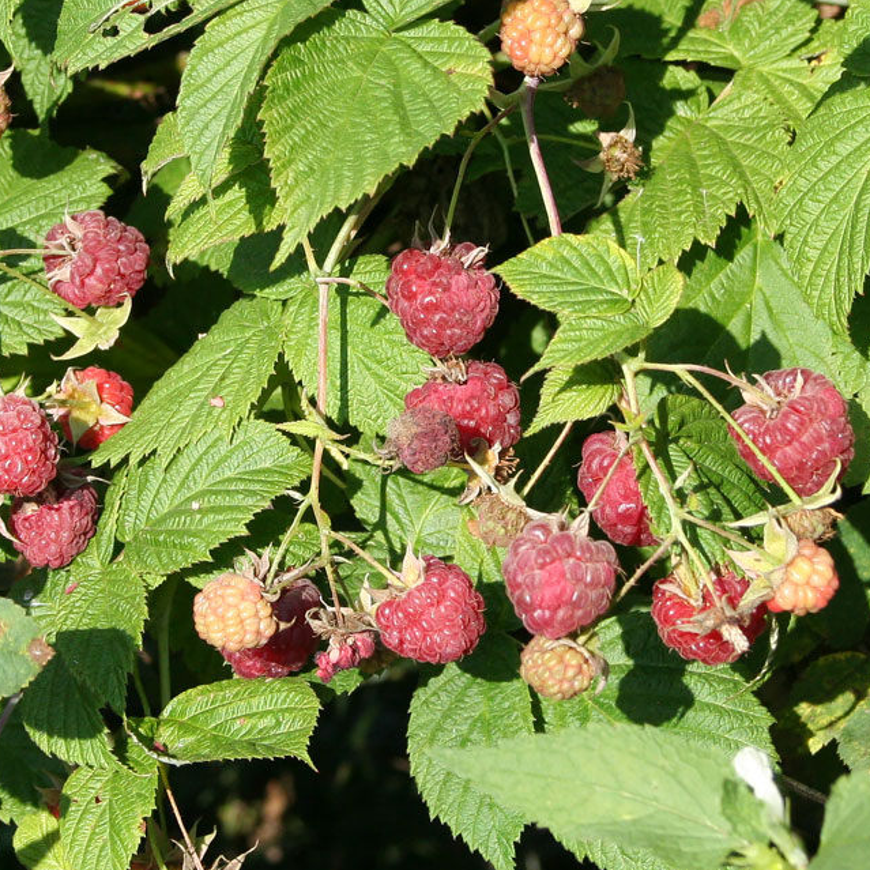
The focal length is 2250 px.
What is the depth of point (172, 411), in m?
0.433
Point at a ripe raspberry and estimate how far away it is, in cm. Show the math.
Pixel: (795, 429)
Endpoints: (760, 379), (828, 479)
Size in the image = sqrt((828 - 760)^2 + (479 - 379)^2) = 121 px
Physical size ≈ 2.1 cm
Depth = focal length * physical size / size in the image = 2250 * 2.1 / 121 = 39.0 cm
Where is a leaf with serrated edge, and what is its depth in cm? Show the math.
Pixel: (362, 109)
Endpoints: (271, 176), (466, 31)
Size in the image = sqrt((466 - 271)^2 + (176 - 31)^2) = 243 px
Physical size ≈ 4.3 cm
Depth = focal length * physical size / size in the image = 2250 * 4.3 / 243 = 39.8 cm
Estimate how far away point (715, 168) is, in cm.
43.3
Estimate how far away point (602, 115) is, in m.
0.431
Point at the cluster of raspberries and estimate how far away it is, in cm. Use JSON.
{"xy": [12, 462], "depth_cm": 40.5}
